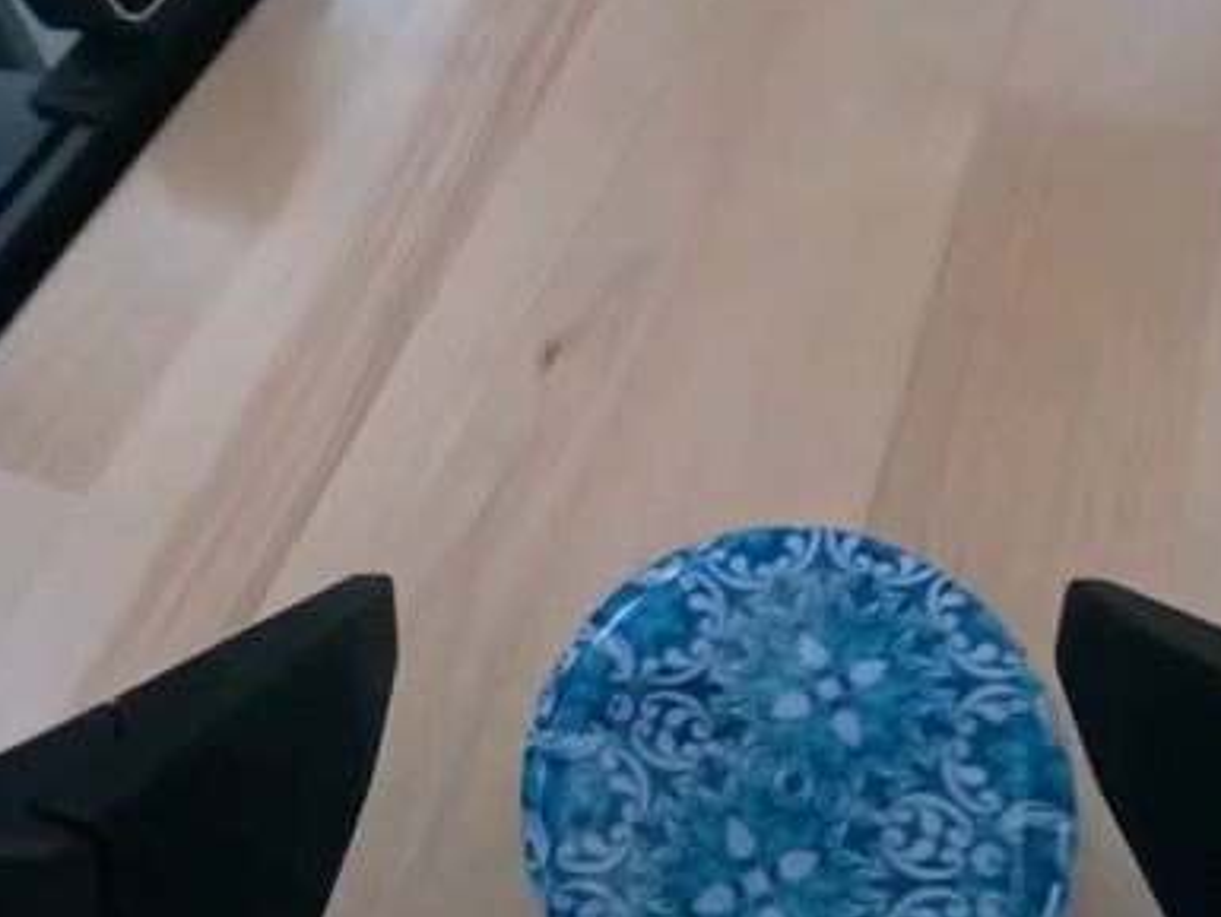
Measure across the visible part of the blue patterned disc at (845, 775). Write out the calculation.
True span ≈ 6.0 cm
Opposite edges: (524, 775), (1073, 775)
Apparent span = 1073 - 524 = 549 px
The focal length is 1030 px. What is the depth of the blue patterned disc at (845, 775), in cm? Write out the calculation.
Depth = focal length * true span / apparent span = 1030 * 6.0 / 549 = 11.3 cm
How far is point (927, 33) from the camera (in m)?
0.224
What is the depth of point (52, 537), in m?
0.193
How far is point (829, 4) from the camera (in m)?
0.234
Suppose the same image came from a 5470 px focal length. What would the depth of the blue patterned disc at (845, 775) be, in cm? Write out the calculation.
Depth = focal length * true span / apparent span = 5470 * 6.0 / 549 = 59.8 cm
